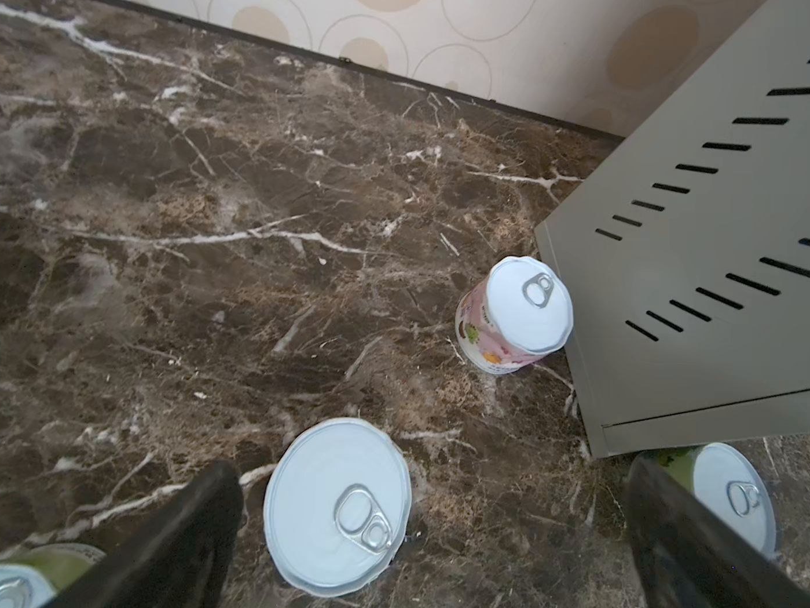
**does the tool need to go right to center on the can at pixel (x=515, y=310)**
Yes.

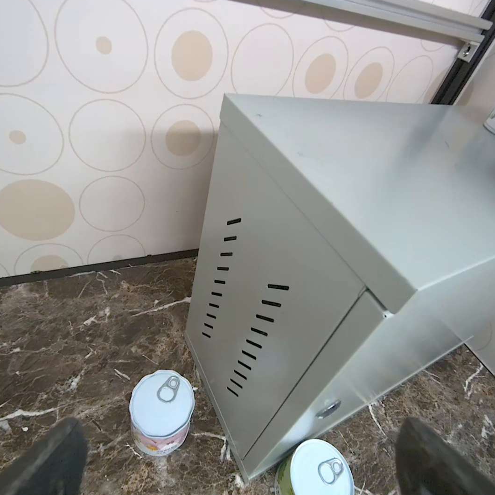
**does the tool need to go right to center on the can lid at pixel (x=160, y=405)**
No.

